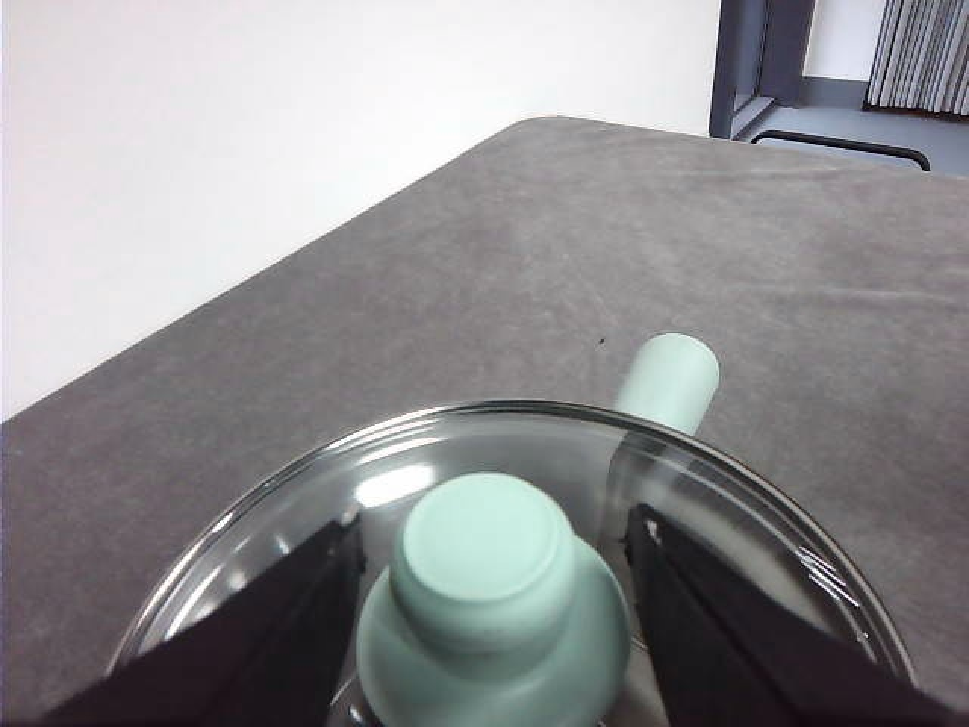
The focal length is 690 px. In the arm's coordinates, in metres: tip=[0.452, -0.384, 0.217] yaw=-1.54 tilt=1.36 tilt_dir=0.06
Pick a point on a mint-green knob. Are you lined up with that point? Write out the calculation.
Mint-green knob: at (492, 582)
Going straight down, the gripper lands at: (501, 529)
Offset right in the picture ~ 0.000 m
Offset up in the picture ~ -0.015 m
Picture right, in the arm's axes = (cos(yaw), sin(yaw)) = (cos(-1.54), sin(-1.54)) = (0.031, -1.000)
Picture up, in the arm's axes = (-sin(yaw), cos(yaw)) = (1.000, 0.031)
Move = offset right * picture right + offset up * picture up = 0.000 * (0.031, -1.000) + (-0.015) * (1.000, 0.031) = (-0.015, 0.000) m
Target = tip + move = (0.452, -0.384) + (-0.015, 0.000) = (0.437, -0.384) m
Distance to move = sqrt((-0.015)**2 + 0.000**2) = 0.015 m
Lined up (within 0.02 m)? 0.015 < 0.02, so yes
